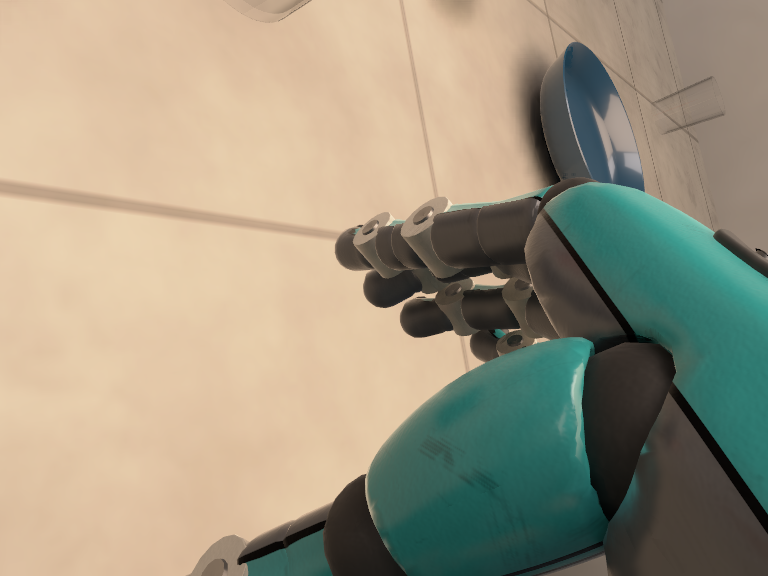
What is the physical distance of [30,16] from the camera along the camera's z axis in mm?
294

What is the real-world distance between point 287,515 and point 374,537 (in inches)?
11.53

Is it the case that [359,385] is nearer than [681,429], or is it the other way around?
[681,429]

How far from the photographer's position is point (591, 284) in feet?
0.23

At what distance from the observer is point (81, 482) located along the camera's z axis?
264mm

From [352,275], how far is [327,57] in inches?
6.28

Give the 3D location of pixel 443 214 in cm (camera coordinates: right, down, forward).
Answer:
(1.0, -1.2, 10.8)

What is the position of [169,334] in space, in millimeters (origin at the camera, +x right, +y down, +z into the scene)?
(-102, 22, 311)

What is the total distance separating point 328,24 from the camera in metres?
0.47

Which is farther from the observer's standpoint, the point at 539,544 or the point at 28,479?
the point at 28,479

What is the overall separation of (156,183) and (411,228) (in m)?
0.25

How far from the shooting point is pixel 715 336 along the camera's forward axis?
0.05 meters

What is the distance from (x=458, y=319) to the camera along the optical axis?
5.44 inches

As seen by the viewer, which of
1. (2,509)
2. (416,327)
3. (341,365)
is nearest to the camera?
(416,327)

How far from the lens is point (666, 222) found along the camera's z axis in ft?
0.23

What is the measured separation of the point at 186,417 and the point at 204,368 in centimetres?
2.6

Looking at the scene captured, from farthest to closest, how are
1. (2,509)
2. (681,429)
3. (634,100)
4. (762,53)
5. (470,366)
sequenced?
(762,53) → (634,100) → (470,366) → (2,509) → (681,429)

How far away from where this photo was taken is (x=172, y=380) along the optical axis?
30.7 cm

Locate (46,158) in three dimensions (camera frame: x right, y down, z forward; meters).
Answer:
(-0.147, -0.056, 0.285)

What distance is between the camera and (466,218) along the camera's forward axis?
10.3 cm

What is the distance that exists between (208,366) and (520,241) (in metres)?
0.26

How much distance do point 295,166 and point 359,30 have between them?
0.515 feet

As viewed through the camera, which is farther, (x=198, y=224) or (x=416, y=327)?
(x=198, y=224)
